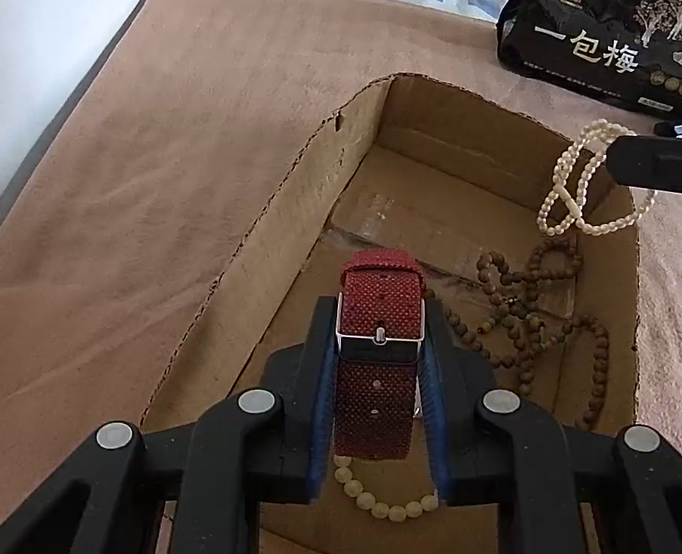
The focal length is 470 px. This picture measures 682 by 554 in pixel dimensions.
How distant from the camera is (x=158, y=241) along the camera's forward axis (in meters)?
0.249

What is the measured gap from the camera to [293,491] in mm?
74

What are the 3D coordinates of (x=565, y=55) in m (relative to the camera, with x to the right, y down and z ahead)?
(0.207, -0.197, 0.356)

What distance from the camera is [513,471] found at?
0.066 m

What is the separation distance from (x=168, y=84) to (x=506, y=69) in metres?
0.304

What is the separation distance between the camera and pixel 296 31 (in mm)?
368

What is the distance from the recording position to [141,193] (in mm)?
263

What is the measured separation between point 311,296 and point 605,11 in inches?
13.96

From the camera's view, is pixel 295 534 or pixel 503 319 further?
pixel 503 319

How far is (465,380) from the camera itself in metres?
0.091

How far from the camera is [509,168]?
0.280m

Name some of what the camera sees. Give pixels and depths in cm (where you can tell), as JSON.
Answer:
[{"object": "cream bead bracelet", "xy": [383, 509]}, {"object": "strands", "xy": [582, 187]}, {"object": "cardboard box", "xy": [291, 202], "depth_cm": 21.3}, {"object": "tan blanket", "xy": [132, 187], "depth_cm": 26.4}]

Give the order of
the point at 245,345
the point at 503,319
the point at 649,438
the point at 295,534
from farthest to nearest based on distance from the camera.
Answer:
the point at 503,319
the point at 245,345
the point at 295,534
the point at 649,438

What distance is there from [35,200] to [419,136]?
25.3 centimetres

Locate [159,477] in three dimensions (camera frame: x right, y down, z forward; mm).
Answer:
(-32, 37, 74)

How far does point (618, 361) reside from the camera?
7.49 inches

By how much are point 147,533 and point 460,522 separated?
0.540 ft

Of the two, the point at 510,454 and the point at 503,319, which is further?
the point at 503,319
